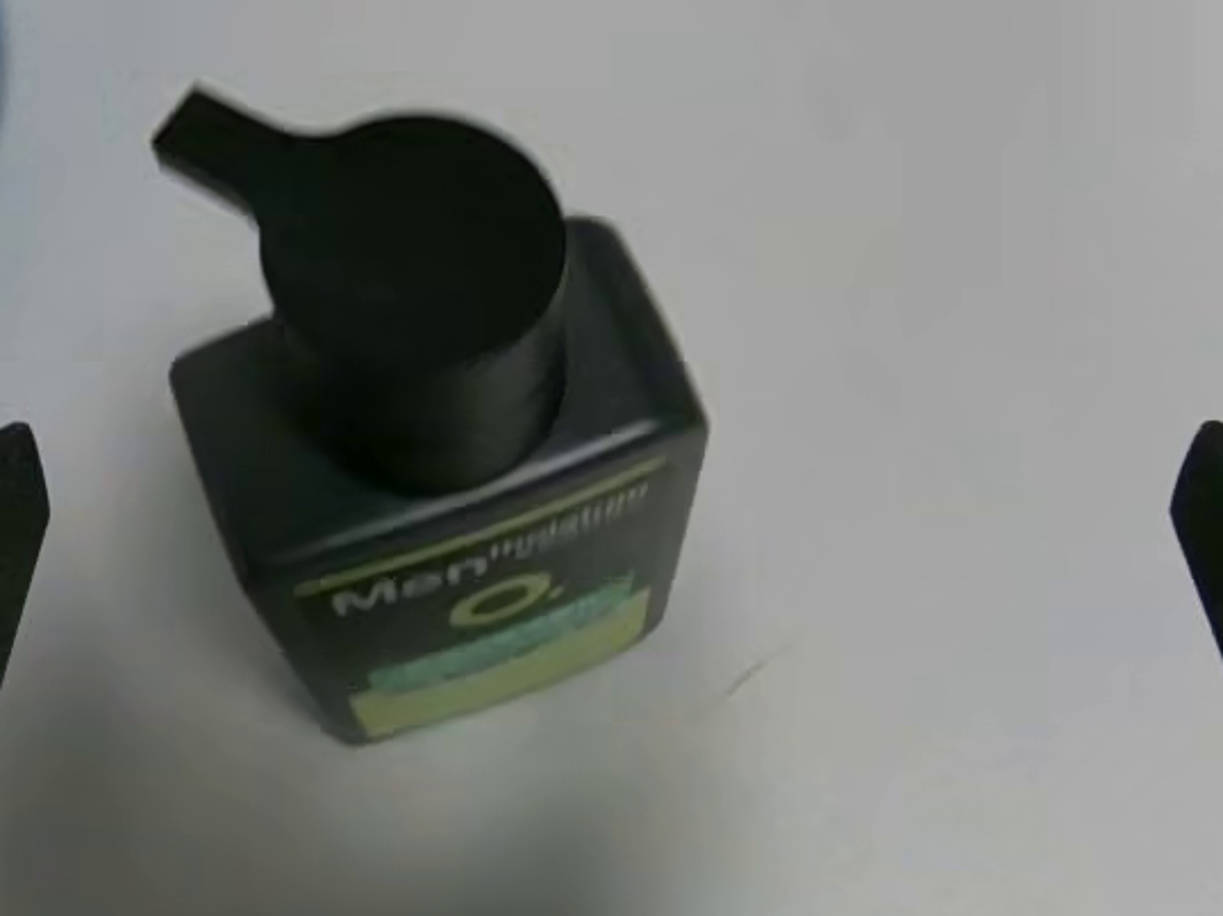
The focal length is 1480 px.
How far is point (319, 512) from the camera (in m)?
0.179
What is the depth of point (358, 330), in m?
0.150
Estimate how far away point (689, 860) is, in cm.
26.2
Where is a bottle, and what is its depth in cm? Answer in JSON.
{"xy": [439, 426], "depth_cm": 16.0}
